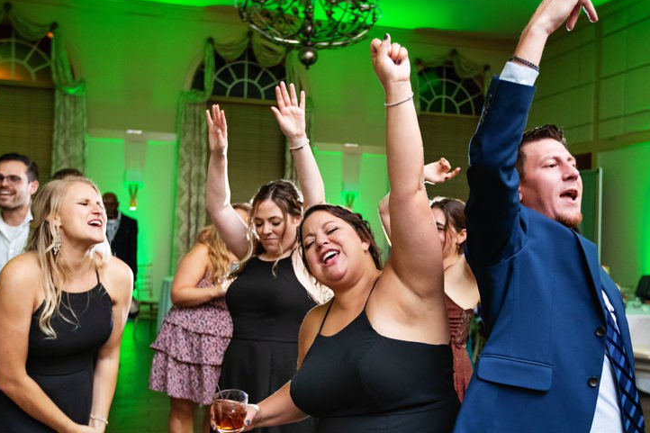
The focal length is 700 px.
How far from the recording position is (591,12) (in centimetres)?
152

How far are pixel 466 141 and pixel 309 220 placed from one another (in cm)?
1127

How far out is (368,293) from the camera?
69.6 inches

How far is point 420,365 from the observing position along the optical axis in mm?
1564

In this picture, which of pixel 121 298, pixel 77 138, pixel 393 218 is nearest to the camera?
pixel 393 218

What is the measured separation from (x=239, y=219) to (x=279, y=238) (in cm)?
19

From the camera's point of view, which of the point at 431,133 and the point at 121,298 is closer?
the point at 121,298

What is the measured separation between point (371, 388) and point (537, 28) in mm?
826

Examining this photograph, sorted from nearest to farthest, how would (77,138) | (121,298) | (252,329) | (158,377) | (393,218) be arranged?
(393,218) < (121,298) < (252,329) < (158,377) < (77,138)

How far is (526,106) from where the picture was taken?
1.29 m

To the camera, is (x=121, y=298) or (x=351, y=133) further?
(x=351, y=133)

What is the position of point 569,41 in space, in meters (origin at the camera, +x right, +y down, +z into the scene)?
(3.98, -2.85, 11.38)

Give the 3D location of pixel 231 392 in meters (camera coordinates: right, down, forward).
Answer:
(-0.25, 0.47, 1.86)

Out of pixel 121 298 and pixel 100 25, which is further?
pixel 100 25

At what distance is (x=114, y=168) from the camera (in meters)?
11.5

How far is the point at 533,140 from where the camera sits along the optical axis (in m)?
1.63

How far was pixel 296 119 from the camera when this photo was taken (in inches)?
105

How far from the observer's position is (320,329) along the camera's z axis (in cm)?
186

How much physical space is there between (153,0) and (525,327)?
1109 cm

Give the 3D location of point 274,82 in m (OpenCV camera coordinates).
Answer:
(-0.84, -2.23, 11.88)

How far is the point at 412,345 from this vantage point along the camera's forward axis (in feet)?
5.18

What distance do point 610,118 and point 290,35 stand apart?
6070 mm

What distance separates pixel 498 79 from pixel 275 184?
192 centimetres
